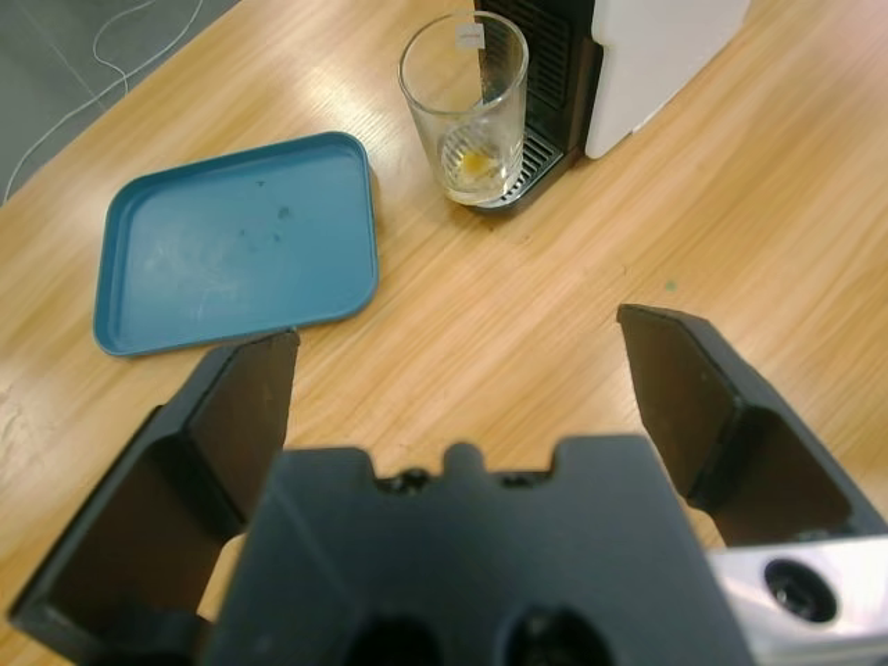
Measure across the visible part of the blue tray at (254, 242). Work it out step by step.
Real size: about 24.1 cm
Edge pixels: (101, 267), (372, 218)
Size in the image = sqrt((372 - 101)^2 + (267 - 218)^2) = 275 px
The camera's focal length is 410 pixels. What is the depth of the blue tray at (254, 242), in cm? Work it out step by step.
Distance = focal length * real size / size in the image = 410 * 24.1 / 275 = 35.9 cm
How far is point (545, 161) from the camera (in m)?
0.298
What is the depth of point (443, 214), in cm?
32.6
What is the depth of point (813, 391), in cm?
25.5
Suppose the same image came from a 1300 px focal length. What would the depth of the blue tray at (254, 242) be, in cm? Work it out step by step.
Distance = focal length * real size / size in the image = 1300 * 24.1 / 275 = 113.9 cm
